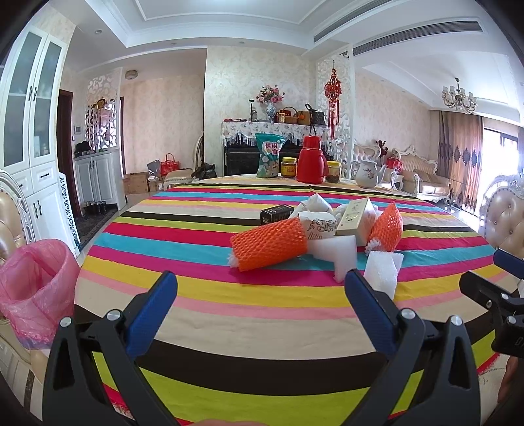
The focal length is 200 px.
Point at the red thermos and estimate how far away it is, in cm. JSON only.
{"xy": [311, 161], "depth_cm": 90.2}
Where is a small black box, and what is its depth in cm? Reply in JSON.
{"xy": [277, 213], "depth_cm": 46.3}
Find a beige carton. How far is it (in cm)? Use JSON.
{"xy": [355, 216], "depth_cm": 37.5}
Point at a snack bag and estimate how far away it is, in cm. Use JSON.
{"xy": [269, 161], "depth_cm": 98.9}
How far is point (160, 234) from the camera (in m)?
0.419
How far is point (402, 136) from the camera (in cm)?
334.7
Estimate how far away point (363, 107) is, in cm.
303.2
